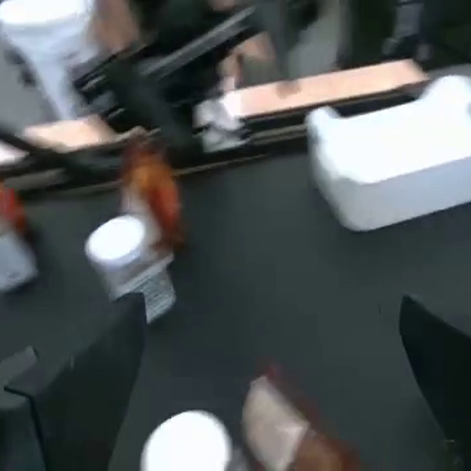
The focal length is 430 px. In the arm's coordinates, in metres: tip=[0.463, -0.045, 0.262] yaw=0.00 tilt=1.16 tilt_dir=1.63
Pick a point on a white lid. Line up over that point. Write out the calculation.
White lid: at (189, 445)
Going straight down, the gripper lands: below the image
Offset right in the image ≈ -0.060 m
Offset up in the image ≈ 0.024 m
Image right, in the arm's axes = (cos(yaw), sin(yaw)) = (cos(0.00), sin(0.00)) = (1.000, 0.000)
Image up, in the arm's axes = (-sin(yaw), cos(yaw)) = (0.000, 1.000)
Move = offset right × image right + offset up × image up = -0.060 × (1.000, 0.000) + 0.024 × (0.000, 1.000) = (-0.060, 0.024) m
Target = tip + move = (0.463, -0.045) + (-0.060, 0.024) = (0.403, -0.021) m
Distance to move = √((-0.060)² + 0.024²) = 0.065 m
Lined up already (within 0.02 m)? 0.065 ≥ 0.02, so no
